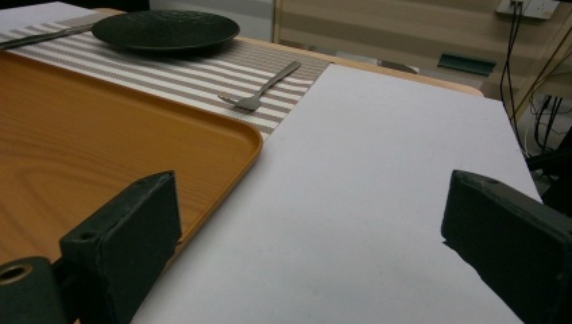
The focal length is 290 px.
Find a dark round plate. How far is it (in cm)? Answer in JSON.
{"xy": [155, 30], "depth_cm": 46.2}
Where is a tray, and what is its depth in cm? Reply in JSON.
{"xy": [93, 134], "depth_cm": 24.5}
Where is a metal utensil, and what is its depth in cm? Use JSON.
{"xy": [248, 103], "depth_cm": 31.2}
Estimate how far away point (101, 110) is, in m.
0.276
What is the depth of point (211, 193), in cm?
20.4
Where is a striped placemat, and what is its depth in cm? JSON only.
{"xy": [230, 72], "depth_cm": 37.7}
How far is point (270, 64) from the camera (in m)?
0.410
